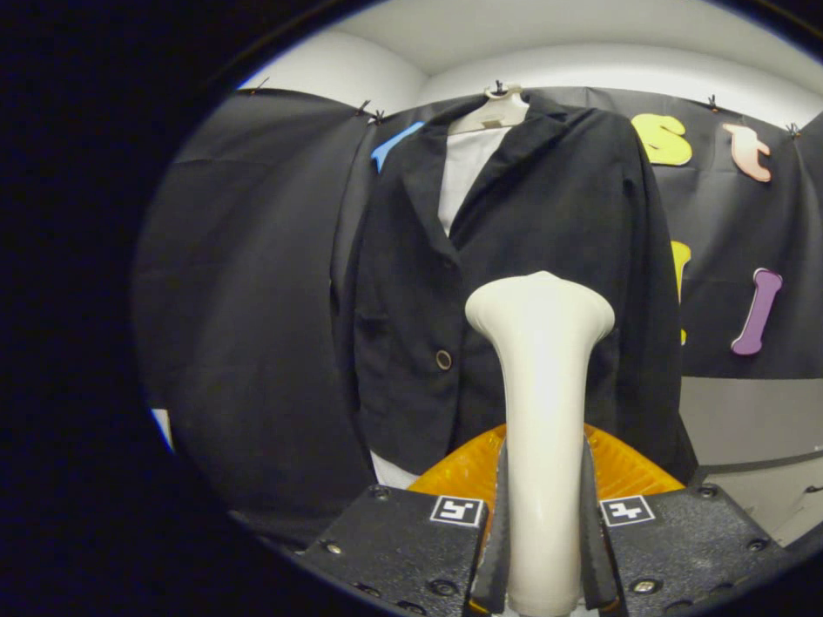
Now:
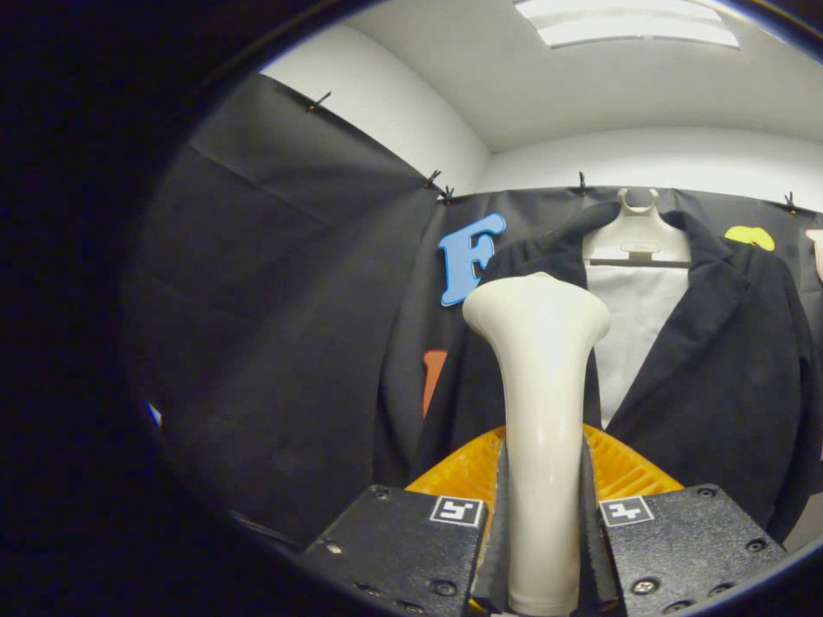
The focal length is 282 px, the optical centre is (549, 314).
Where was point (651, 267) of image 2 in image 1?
[494, 128]
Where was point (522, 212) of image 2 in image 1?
hidden
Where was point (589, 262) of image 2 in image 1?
[451, 135]
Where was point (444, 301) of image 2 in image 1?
hidden
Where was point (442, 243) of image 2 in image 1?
[374, 154]
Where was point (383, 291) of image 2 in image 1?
[325, 206]
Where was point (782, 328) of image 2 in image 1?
[601, 157]
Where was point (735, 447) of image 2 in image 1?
[547, 241]
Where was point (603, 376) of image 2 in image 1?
[447, 200]
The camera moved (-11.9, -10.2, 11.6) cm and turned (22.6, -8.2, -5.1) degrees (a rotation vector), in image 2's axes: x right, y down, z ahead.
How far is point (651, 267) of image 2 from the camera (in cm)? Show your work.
In image 1: (494, 128)
Lens distortion: too large to triangulate
Estimated depth ≈ 28.6 cm
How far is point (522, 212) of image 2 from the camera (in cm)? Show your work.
In image 1: hidden, so can't triangulate
Estimated depth ≈ 93.8 cm
